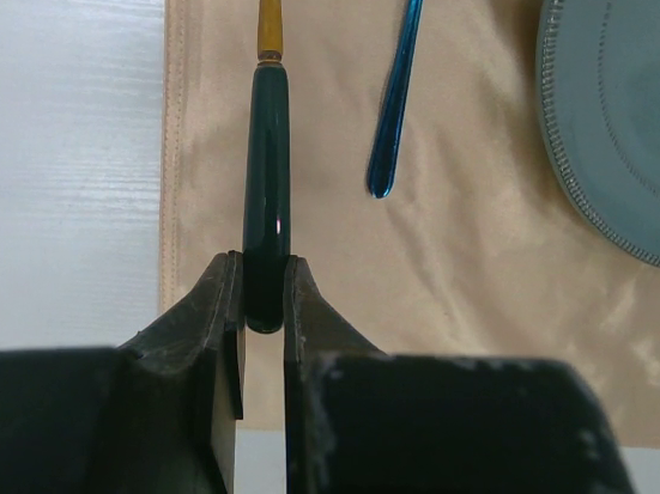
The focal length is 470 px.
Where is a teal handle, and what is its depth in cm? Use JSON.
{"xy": [266, 189], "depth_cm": 13.5}
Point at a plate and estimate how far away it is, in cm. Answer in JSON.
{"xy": [601, 26], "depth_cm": 17.4}
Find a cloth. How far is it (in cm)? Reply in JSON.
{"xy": [477, 261], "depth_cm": 22.0}
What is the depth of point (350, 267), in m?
0.216
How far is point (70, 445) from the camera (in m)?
0.030
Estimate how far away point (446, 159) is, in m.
0.200
